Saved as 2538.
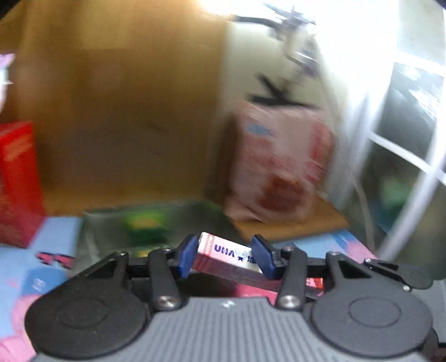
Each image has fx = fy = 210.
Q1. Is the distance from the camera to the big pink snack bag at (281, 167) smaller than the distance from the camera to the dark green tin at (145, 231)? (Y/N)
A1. N.

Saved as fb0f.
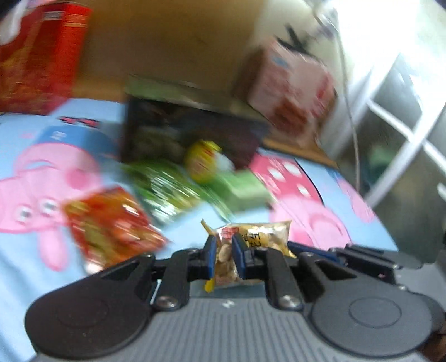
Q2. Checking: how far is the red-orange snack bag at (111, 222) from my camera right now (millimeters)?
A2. Approximately 147 millimeters.

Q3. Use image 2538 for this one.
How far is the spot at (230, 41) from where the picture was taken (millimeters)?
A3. Approximately 316 millimeters.

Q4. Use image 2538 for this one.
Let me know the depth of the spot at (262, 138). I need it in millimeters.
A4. Approximately 374 millimeters.

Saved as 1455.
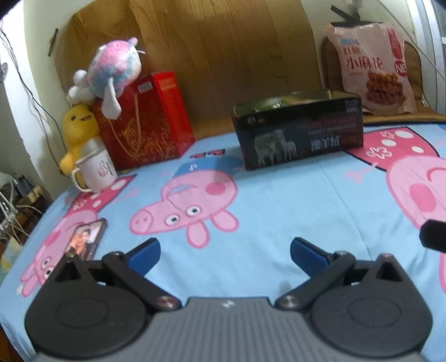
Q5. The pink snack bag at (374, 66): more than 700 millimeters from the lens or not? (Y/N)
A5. N.

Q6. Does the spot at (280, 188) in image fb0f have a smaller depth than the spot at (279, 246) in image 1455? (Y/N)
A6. N.

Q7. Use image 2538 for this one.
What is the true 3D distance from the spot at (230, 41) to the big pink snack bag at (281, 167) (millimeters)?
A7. Approximately 267 millimeters.

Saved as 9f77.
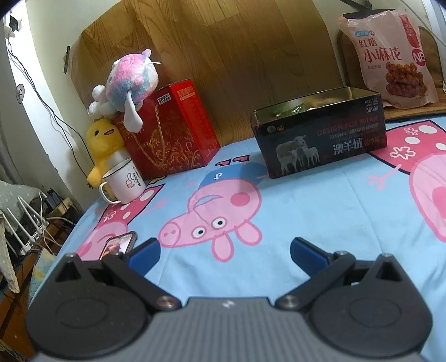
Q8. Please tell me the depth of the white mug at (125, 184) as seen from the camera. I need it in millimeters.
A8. Approximately 439 millimeters.

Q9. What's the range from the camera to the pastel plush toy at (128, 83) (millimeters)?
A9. Approximately 371 millimeters.

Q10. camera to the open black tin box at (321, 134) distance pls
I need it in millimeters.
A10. Approximately 254 millimeters.

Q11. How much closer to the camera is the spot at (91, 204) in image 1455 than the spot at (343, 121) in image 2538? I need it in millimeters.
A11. 163 millimeters.

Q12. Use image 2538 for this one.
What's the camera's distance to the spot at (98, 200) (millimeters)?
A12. Approximately 363 millimeters.

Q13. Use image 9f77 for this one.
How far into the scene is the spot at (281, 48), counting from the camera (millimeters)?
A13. Approximately 384 millimeters.

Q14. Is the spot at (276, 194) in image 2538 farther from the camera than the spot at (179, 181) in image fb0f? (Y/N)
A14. Y.

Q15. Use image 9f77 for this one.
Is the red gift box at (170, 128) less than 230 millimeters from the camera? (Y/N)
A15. N.

